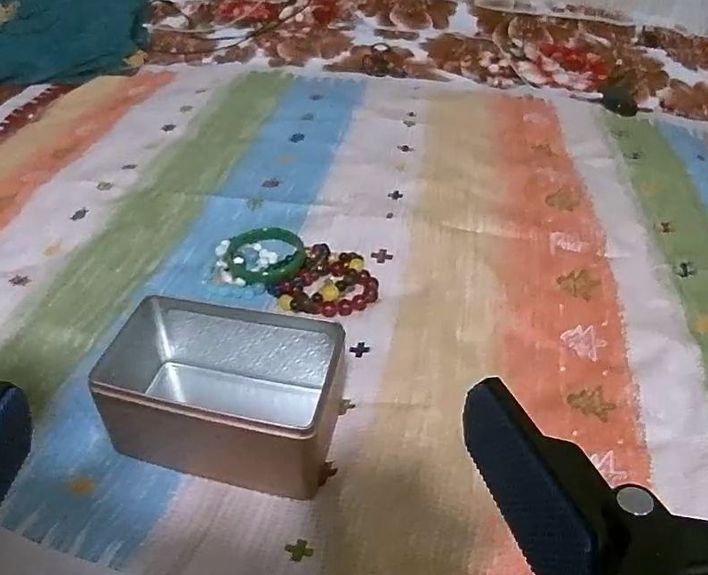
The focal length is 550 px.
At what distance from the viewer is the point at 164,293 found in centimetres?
46.1

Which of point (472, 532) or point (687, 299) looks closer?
point (472, 532)

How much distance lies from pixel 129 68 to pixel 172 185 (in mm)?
457

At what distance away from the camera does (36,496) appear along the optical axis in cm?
28.7

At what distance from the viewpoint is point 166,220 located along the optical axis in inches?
21.34

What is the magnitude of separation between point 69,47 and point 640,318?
41.23 inches

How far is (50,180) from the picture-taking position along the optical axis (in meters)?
0.60

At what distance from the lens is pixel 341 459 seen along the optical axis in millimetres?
341

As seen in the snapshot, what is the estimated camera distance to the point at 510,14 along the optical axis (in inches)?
38.26

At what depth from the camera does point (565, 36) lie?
3.054ft

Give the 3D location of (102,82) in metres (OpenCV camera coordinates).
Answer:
(-0.445, -0.370, 0.860)

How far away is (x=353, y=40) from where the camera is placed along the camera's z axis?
3.200ft

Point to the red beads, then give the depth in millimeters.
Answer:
(330, 285), 469 millimeters

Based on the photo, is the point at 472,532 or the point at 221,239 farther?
the point at 221,239

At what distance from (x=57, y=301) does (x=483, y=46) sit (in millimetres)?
853

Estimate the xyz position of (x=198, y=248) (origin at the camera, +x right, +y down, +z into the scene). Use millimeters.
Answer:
(-149, -37, 511)

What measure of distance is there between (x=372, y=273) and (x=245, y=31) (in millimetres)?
761

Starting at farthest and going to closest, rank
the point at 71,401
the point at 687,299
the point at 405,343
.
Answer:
the point at 687,299 → the point at 405,343 → the point at 71,401

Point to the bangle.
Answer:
(269, 252)
